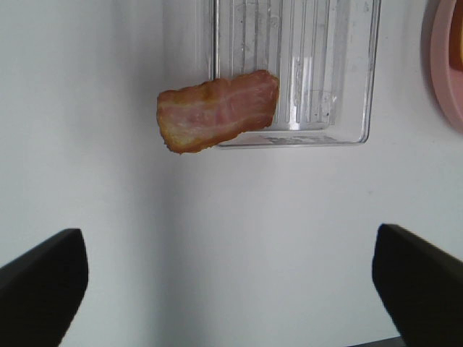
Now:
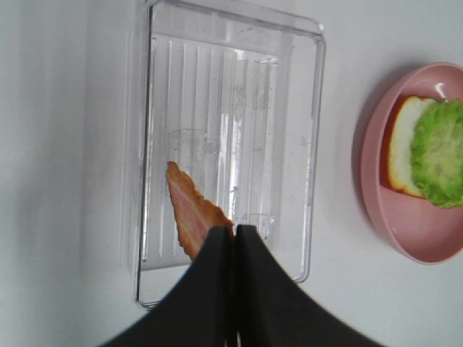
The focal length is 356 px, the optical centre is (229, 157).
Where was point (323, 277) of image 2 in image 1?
[385, 157]
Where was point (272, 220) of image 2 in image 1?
[334, 98]
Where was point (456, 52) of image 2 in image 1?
out of view
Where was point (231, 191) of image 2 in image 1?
[294, 64]
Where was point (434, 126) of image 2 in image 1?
out of view
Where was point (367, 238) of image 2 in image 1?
[435, 123]
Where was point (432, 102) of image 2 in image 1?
out of view
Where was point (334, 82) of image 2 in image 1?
out of view
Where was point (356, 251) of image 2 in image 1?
[422, 135]
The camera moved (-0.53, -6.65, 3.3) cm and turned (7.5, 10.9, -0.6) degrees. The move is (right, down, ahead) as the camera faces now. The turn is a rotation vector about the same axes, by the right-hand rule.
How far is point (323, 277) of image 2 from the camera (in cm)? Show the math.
In image 1: (385, 157)
Lens distortion: small
Without the rotation = (385, 157) rotated by (-7.5, -10.9, 0.6) degrees = (310, 204)
Shift in y = 204 − 277 = -73 px
Pixels from centre = 204 − 157 = 47 px
Depth = (focal length × move down − pixels from centre × move ahead) ÷ shift = (356 × (-6.65) − 47 × 3.3) ÷ (-73) = (-2367.4 − 155.1) ÷ (-73) = -2522.5 ÷ (-73) = 34.6 cm
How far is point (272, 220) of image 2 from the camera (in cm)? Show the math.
In image 1: (334, 98)
Lens distortion: small
Without the rotation = (334, 98) rotated by (-7.5, -10.9, 0.6) degrees = (263, 147)
Shift in y = 147 − 220 = -73 px
Pixels from centre = 147 − 157 = -10 px
Depth = (focal length × move down − pixels from centre × move ahead) ÷ shift = (356 × (-6.65) − (-10) × 3.3) ÷ (-73) = (-2367.4 − (-33)) ÷ (-73) = -2334.4 ÷ (-73) = 32.0 cm
